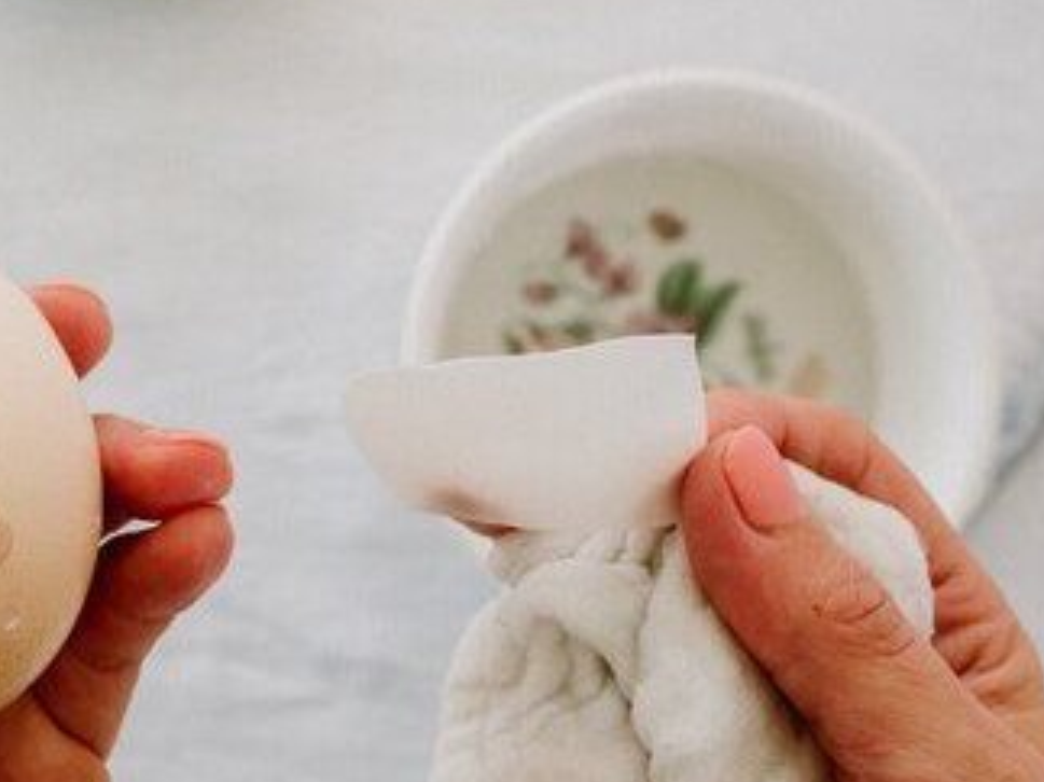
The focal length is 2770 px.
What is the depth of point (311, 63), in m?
0.442
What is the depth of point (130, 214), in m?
0.440
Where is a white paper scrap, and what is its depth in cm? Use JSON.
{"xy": [538, 434], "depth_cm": 32.9}
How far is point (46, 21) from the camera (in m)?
0.443
